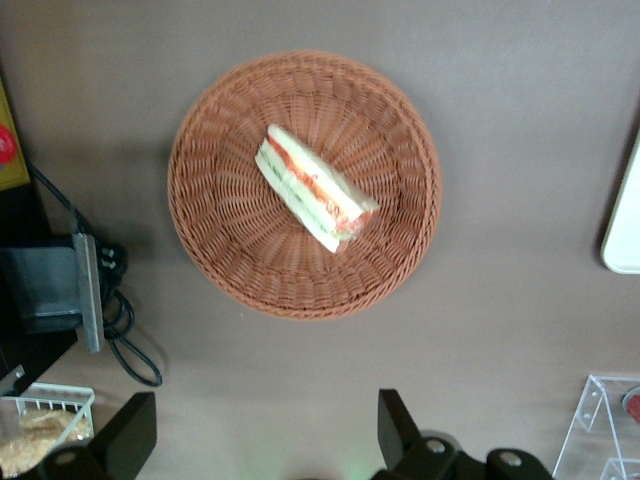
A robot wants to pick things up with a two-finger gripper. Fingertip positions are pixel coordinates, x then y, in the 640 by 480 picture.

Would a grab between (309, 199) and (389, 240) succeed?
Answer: No

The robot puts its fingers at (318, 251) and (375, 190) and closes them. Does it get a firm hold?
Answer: Yes

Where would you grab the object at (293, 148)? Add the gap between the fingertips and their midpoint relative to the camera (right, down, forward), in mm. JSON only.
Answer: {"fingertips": [[319, 250], [371, 188]], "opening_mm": 79, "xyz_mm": [21, -23, 372]}

